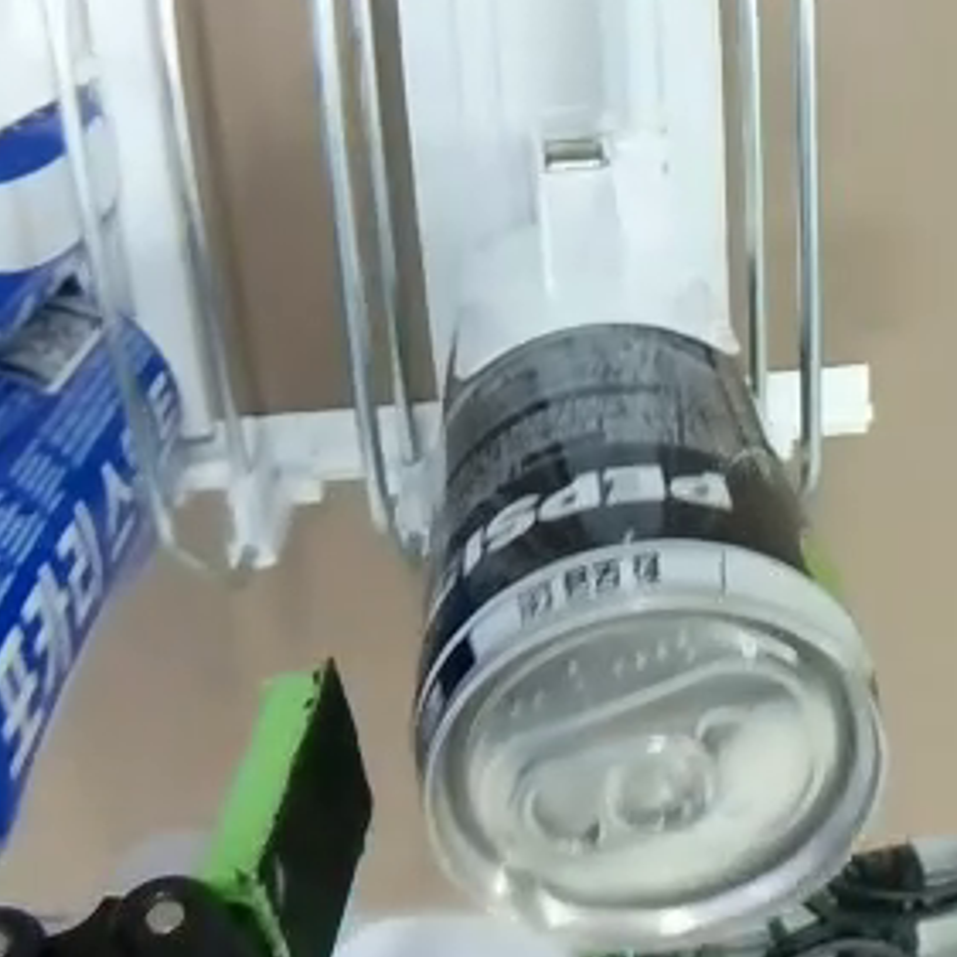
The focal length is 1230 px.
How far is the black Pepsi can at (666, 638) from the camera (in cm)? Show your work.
True size ≈ 5.0 cm
Edges: (424, 638), (859, 638)
Apparent size = 859 - 424 = 435 px
Distance from the camera = focal length × true size / apparent size = 1230 × 5.0 / 435 = 14.1 cm
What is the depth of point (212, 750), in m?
0.30
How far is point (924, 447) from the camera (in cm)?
29.2
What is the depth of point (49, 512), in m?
0.18
